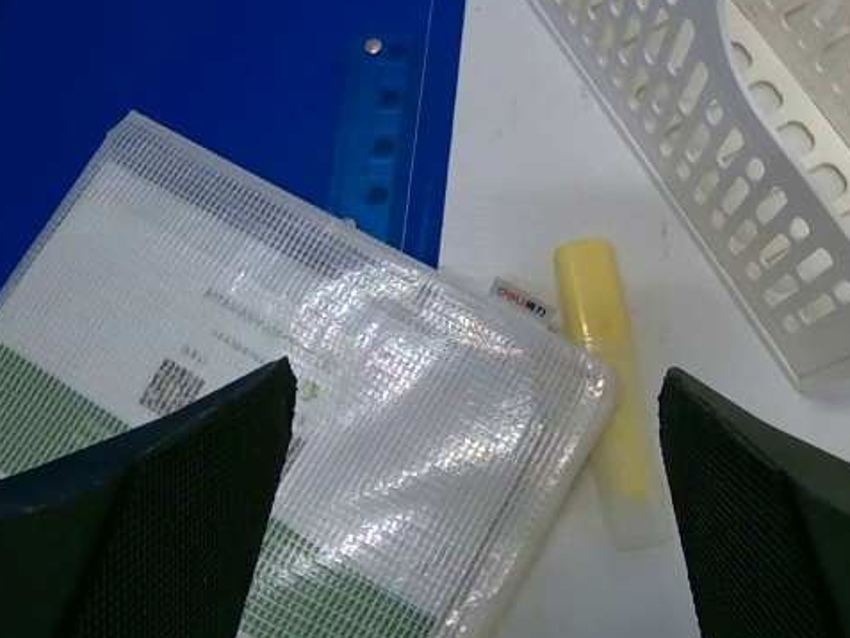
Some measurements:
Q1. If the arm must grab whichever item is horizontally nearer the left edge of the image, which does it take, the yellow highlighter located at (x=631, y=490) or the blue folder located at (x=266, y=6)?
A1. The blue folder.

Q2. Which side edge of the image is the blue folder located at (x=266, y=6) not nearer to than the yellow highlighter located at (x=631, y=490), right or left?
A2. Right.

